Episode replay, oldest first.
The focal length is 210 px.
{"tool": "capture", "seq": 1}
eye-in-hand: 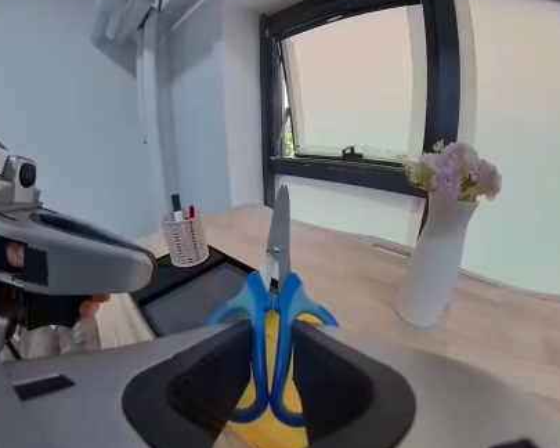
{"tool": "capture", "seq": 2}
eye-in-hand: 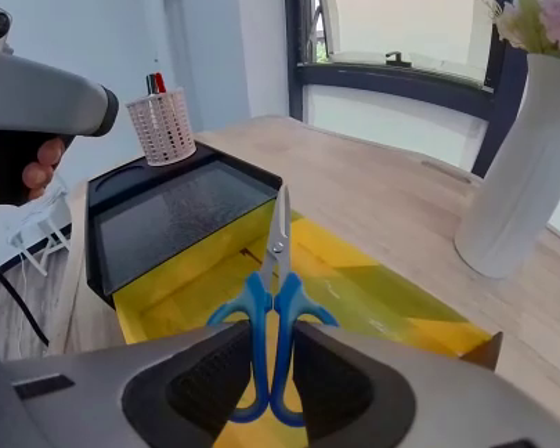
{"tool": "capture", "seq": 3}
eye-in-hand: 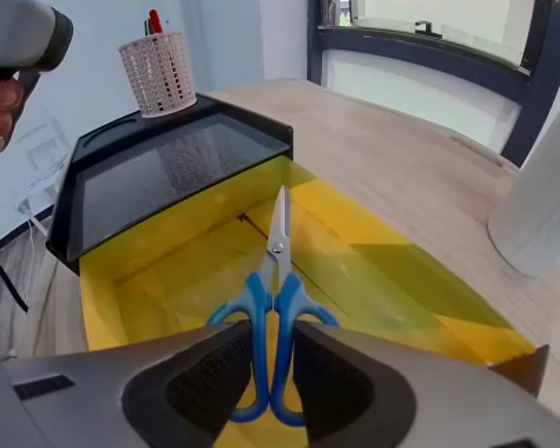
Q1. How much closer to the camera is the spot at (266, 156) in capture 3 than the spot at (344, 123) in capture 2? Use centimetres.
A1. 76.8 cm

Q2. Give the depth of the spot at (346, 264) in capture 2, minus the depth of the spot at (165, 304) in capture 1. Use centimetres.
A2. -11.0 cm

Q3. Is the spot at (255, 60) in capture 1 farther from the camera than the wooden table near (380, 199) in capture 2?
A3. yes

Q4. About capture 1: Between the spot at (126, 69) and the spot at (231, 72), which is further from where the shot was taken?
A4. the spot at (126, 69)

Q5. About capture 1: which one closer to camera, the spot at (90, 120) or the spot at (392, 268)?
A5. the spot at (392, 268)

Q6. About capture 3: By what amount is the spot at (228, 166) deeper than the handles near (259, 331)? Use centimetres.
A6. roughly 5.7 cm

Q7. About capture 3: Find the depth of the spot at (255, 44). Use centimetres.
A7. roughly 73.2 cm

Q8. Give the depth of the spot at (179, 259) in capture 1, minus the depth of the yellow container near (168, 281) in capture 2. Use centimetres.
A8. 20.4 cm

